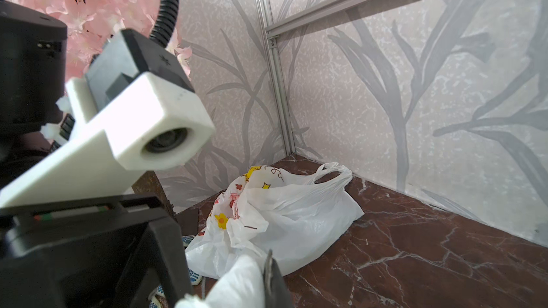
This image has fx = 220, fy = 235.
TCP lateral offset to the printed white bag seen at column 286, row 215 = Right 59 millimeters
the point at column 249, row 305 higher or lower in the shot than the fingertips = Lower
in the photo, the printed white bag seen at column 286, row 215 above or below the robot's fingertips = Above
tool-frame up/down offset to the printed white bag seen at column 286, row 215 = Down 242 millimeters
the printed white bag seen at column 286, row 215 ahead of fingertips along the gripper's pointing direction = 281 millimeters
